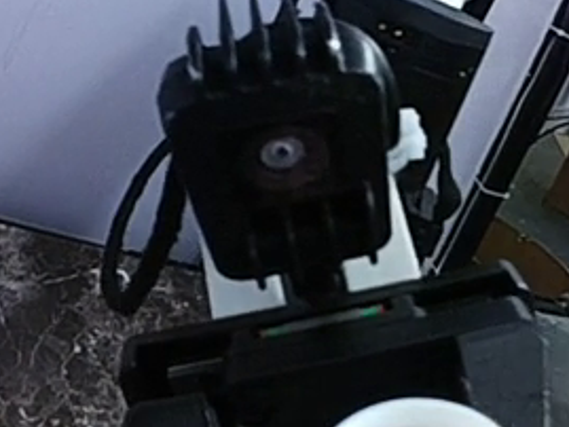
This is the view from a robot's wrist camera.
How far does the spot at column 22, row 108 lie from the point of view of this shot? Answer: 0.734 m.
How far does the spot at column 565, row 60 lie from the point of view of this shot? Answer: 0.752 m.
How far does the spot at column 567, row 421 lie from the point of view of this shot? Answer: 0.732 m.
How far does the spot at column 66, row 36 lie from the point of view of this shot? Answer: 0.702 m.
